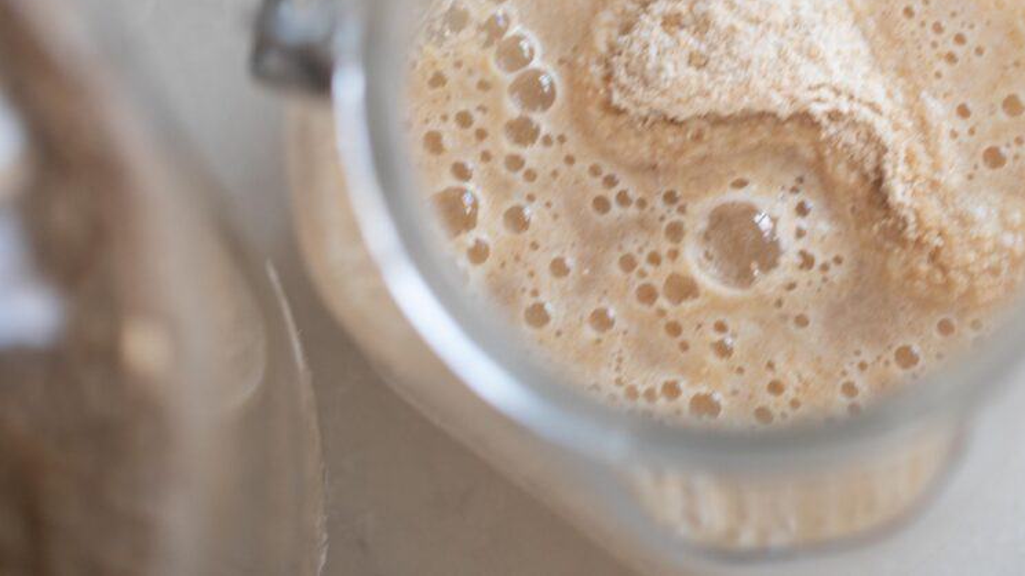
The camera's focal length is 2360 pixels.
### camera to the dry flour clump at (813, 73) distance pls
around 32.7 centimeters

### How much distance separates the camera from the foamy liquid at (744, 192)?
around 33.0 centimeters

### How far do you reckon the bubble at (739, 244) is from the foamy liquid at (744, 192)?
around 0.7 centimeters

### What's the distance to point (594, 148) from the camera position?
around 33.1 centimeters

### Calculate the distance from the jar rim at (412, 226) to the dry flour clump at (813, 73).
around 6.2 centimeters

